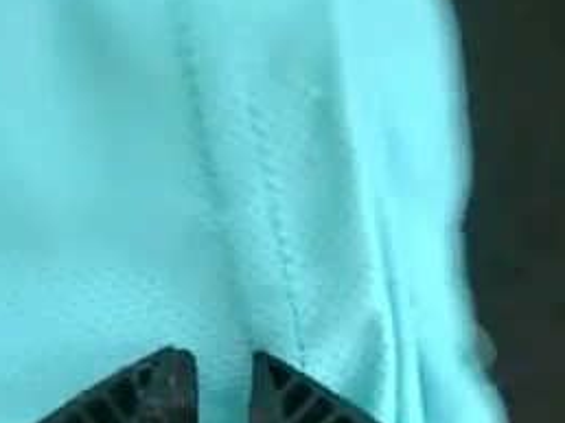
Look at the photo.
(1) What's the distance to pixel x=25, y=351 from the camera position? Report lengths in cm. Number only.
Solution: 15.0
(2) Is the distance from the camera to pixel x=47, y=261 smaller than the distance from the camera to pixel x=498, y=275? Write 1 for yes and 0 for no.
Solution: 1
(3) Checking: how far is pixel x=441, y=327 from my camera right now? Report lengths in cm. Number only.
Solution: 16.2
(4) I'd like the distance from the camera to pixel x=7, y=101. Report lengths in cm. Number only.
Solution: 15.3
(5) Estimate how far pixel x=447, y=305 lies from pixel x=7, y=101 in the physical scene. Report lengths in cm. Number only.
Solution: 7.8
